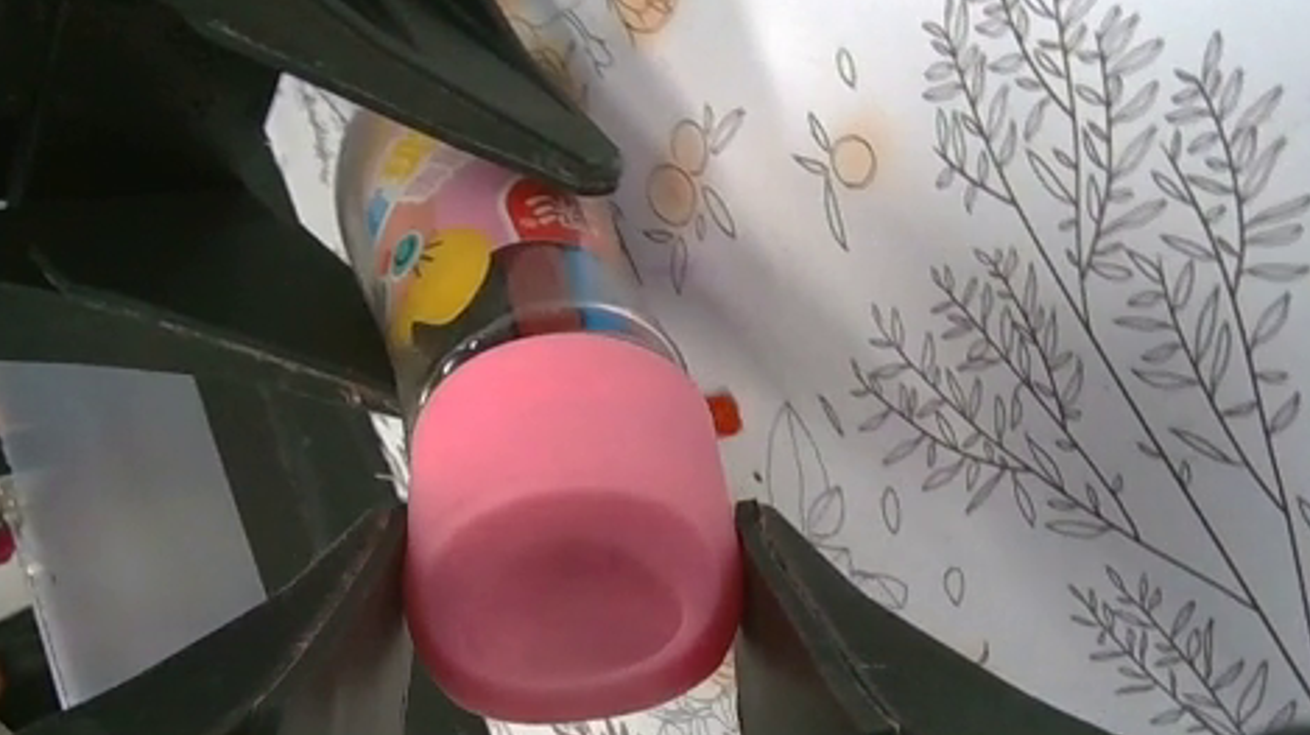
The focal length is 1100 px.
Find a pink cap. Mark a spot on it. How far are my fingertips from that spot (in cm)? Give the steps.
Where the fingertips would meet: pixel (577, 528), depth ≈ 14.9 cm
Pink cap: pixel (571, 521), depth ≈ 12.3 cm
Ahead = object depth - fingertip depth = 12.3 - 14.9 = -2.6 cm
Right of the fingertips ≈ 0.0 cm
Down from the fingertips ≈ -0.4 cm
Straight-line distance = √(ahead² + right² + down²) = √((-2.6)² + 0.0² + (-0.4)²) = 2.6 cm
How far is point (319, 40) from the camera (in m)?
0.157
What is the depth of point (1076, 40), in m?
0.145
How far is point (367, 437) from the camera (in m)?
0.320
